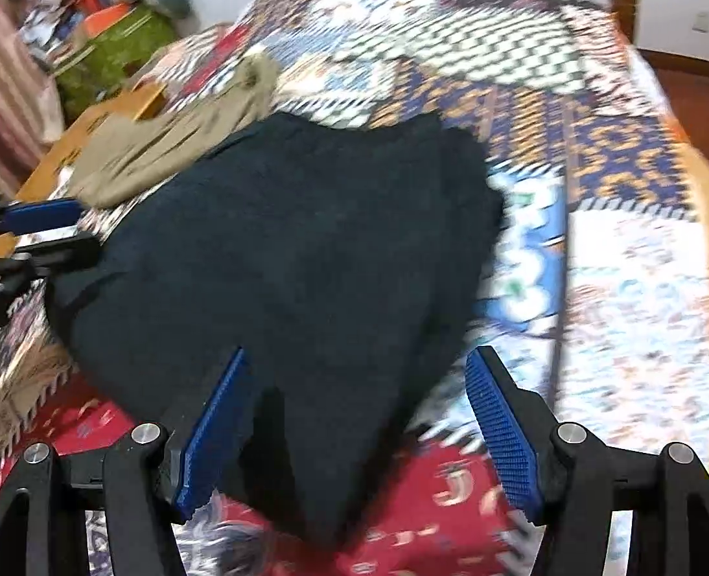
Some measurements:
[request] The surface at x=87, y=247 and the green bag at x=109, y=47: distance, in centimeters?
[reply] 154.4 centimeters
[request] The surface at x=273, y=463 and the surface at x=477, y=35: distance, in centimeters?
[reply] 48.3 centimeters
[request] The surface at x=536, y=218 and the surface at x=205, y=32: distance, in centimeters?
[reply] 110.0 centimeters
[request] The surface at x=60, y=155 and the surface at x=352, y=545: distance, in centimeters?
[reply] 100.4 centimeters
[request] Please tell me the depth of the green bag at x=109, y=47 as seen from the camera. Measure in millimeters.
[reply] 1135 millimeters
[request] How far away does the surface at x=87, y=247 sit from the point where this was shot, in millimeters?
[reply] 181 millimeters
